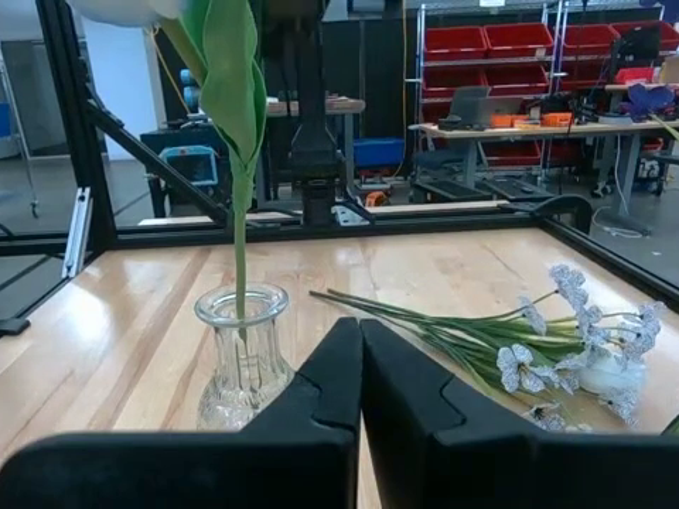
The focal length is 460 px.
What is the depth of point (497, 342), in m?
0.385
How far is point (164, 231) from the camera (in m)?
0.790
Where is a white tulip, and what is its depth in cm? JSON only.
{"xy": [604, 376], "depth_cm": 33.3}
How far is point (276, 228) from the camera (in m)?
0.751
